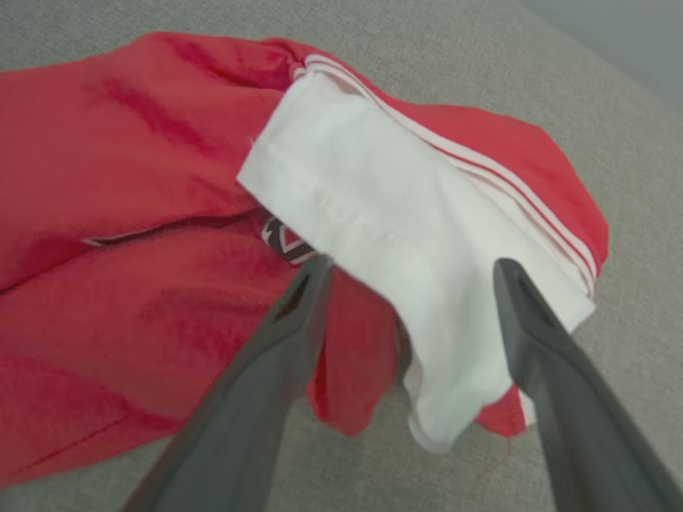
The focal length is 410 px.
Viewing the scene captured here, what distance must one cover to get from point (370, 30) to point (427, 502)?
0.24 metres

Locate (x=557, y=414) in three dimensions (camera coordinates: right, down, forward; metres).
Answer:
(0.037, 0.028, 0.066)

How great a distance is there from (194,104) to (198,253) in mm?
55

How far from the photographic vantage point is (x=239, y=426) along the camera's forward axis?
2.71 inches

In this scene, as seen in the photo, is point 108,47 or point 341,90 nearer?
point 341,90

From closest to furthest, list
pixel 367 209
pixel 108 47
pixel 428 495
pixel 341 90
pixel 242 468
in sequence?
1. pixel 242 468
2. pixel 367 209
3. pixel 341 90
4. pixel 428 495
5. pixel 108 47

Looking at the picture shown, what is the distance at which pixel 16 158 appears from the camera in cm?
15.4

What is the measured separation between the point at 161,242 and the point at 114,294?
22 mm

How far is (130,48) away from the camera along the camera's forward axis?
175 mm

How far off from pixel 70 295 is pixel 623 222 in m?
0.28

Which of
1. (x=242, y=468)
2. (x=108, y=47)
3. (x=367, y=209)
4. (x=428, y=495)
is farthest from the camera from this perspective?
(x=108, y=47)

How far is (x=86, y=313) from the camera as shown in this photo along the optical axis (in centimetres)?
14.3

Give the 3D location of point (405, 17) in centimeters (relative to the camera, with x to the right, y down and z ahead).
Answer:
(3.9, -14.9, 24.8)

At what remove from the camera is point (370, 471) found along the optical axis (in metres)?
0.17

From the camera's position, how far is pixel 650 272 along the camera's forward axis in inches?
8.93

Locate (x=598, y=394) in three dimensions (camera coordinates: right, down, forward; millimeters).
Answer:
(43, 24, 64)

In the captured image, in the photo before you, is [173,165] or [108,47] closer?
[173,165]

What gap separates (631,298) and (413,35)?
20.7 centimetres

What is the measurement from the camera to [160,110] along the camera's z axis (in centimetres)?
16.2

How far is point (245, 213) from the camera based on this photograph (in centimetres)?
16.6

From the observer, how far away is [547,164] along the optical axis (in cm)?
17.5

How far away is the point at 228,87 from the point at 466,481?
19.0 centimetres
